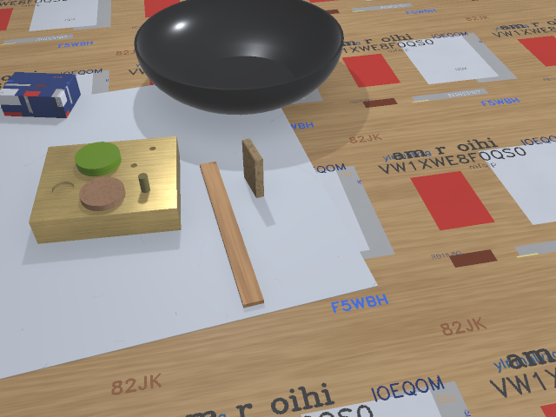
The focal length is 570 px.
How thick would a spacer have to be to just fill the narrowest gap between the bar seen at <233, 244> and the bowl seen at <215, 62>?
About 5.9 centimeters

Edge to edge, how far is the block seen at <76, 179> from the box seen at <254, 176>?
About 6.8 centimeters

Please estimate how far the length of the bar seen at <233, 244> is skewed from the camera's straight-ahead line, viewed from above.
About 16°

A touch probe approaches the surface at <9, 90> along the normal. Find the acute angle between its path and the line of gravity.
About 2°

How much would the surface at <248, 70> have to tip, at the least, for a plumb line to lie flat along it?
About 90°

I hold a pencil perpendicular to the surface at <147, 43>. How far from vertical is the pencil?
About 70°

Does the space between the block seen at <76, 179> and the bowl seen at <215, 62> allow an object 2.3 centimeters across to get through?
Yep

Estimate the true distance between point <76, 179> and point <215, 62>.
About 29.7 centimeters

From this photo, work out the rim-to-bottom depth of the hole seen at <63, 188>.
About 0.3 centimeters

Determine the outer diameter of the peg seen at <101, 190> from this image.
About 4.2 centimeters

